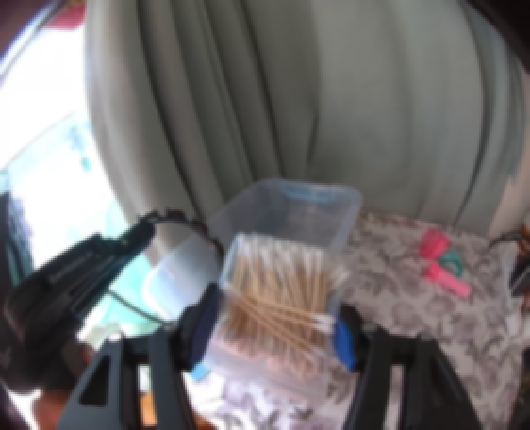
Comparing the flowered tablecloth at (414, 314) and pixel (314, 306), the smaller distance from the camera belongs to pixel (314, 306).
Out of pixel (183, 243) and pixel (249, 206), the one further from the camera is pixel (249, 206).
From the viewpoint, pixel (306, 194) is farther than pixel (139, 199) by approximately 12.1 cm.
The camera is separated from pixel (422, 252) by 34.0 cm.
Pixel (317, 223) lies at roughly 36.8 cm from the camera.
